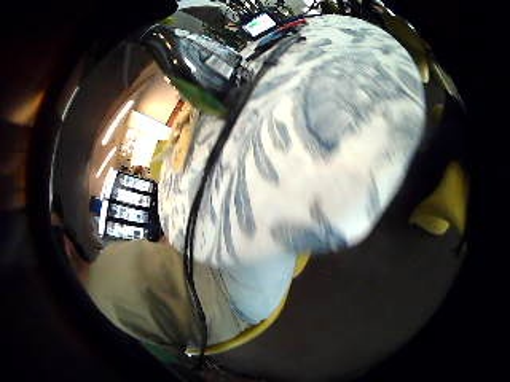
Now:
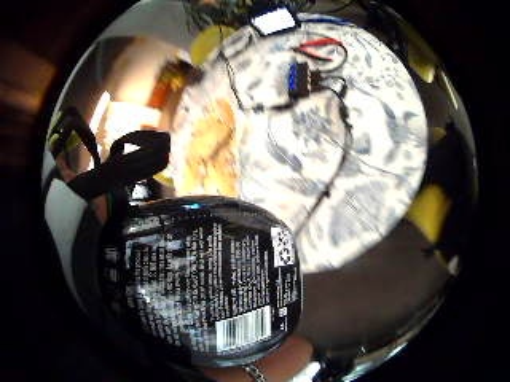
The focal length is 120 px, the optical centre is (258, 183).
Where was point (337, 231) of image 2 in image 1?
[316, 137]
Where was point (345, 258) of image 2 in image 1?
[369, 226]
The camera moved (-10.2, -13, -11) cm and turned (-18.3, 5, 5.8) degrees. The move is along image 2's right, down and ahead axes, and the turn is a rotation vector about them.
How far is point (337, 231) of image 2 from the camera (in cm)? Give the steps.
Same point in image 1: (316, 137)
Lens distortion: too large to triangulate
Estimated depth ≈ 16.7 cm
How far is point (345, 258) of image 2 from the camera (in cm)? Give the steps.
Same point in image 1: (369, 226)
Lens distortion: too large to triangulate
Estimated depth ≈ 15.7 cm
